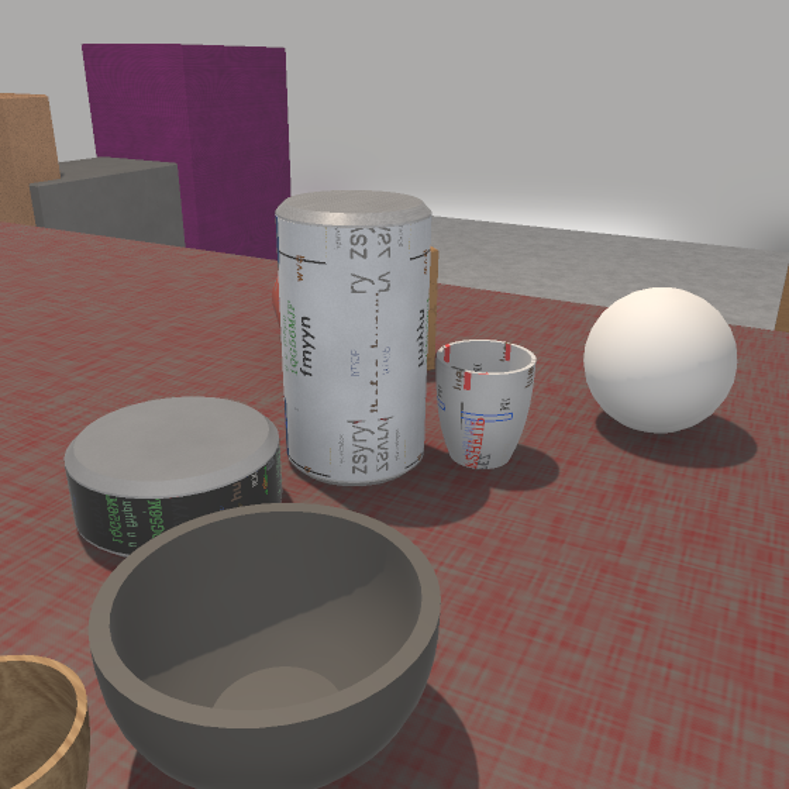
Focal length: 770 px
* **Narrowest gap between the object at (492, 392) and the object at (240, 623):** 117 millimeters
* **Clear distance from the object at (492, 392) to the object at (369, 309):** 5 millimeters
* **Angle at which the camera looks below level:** 24 deg
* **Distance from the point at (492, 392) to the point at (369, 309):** 69 millimeters
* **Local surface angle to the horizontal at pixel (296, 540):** 85 deg
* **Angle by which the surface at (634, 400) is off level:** 75 deg
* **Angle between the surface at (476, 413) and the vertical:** 5 deg
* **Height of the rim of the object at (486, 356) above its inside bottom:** 49 millimeters
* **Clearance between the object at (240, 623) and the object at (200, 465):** 43 millimeters
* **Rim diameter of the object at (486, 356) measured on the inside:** 42 millimeters
